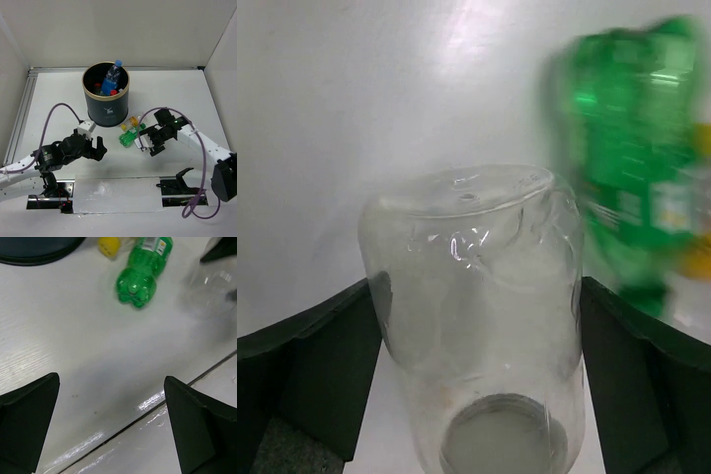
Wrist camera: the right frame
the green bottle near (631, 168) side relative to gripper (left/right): right
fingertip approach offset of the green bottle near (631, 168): 5.7 centimeters
